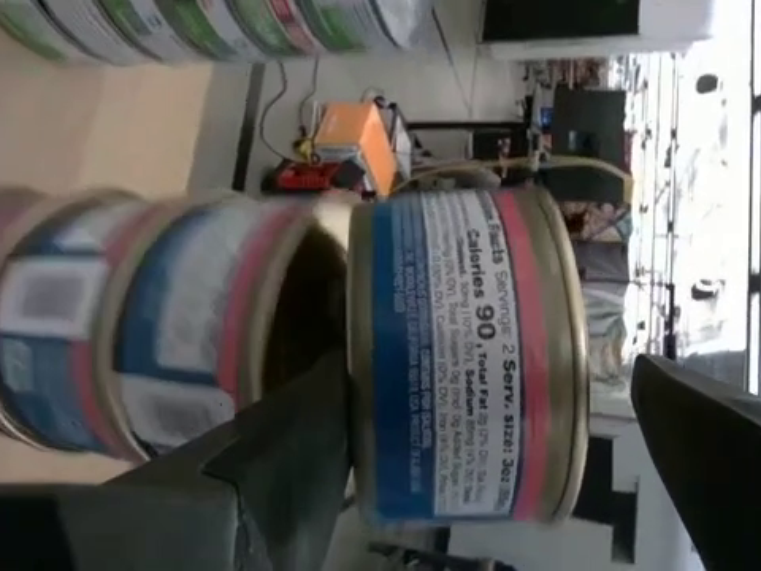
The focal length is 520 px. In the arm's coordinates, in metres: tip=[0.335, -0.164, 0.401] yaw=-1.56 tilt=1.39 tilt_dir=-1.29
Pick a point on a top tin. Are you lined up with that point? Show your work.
Top tin: at (466, 352)
Where the gripper would land if it went straight down: (65, 352)
Offset right in the image ~ -0.018 m, ignoring height (the point only appears right of the landing spot because of the viewpoint)
Offset up in the image ~ 0.008 m
Image right, in the arm's axes = (cos(yaw), sin(yaw)) = (cos(-1.56), sin(-1.56)) = (0.011, -1.000)
Image up, in the arm's axes = (-sin(yaw), cos(yaw)) = (1.000, 0.011)
Move = offset right * image right + offset up * image up = -0.018 * (0.011, -1.000) + 0.008 * (1.000, 0.011) = (0.008, 0.018) m
Target = tip + move = (0.335, -0.164) + (0.008, 0.018) = (0.343, -0.146) m
Distance to move = sqrt(0.008**2 + 0.018**2) = 0.01970 m
Lined up (within 0.02 m)? 0.01970 < 0.02, so yes
